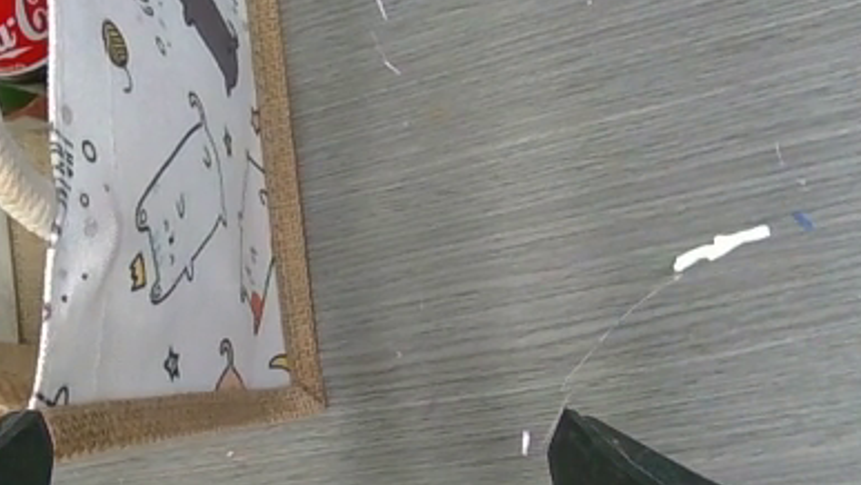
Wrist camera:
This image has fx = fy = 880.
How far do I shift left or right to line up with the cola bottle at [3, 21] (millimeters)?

Roughly 76 millimeters to the left.

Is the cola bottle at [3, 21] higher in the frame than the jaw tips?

Yes.

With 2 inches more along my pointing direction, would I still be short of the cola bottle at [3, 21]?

yes

